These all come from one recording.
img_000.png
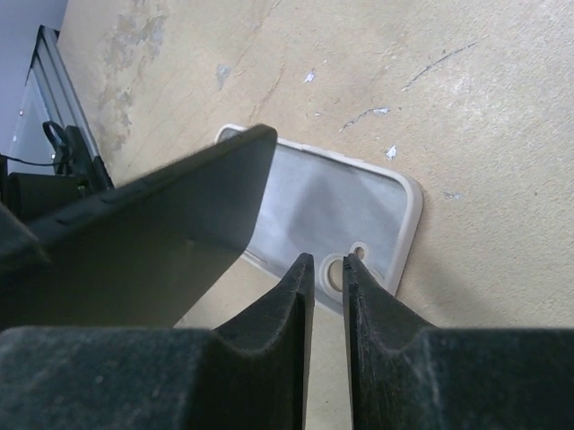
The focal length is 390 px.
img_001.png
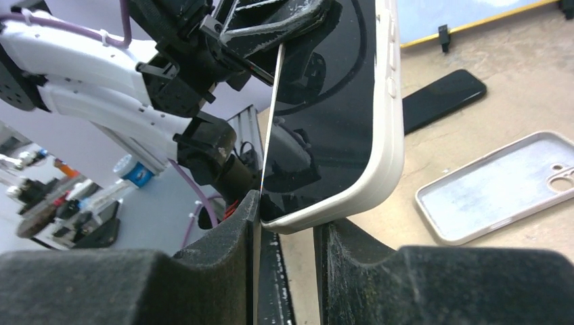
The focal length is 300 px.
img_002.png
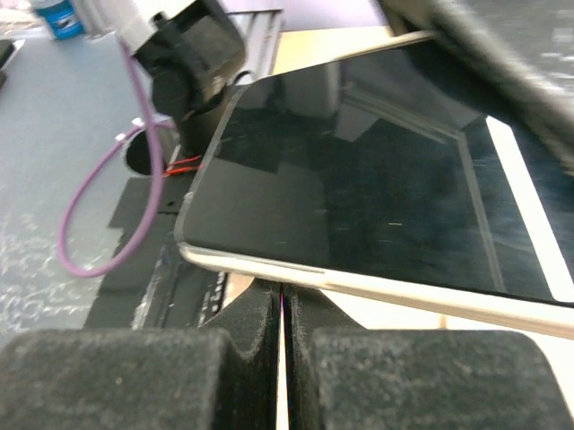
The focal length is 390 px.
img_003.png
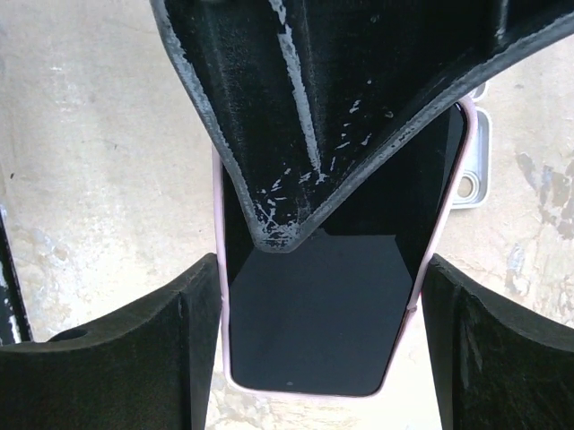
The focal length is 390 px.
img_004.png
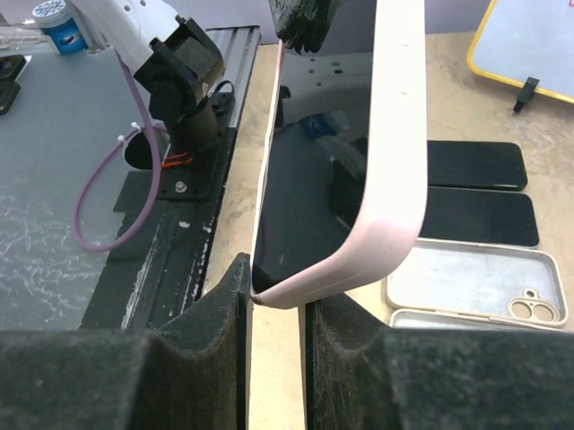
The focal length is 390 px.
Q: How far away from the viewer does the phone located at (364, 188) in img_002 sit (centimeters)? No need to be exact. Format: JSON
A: {"estimate_cm": 9}
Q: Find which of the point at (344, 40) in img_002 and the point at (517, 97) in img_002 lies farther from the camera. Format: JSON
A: {"estimate": "point at (344, 40) in img_002"}
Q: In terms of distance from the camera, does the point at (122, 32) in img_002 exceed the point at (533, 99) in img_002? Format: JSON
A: {"estimate": true}
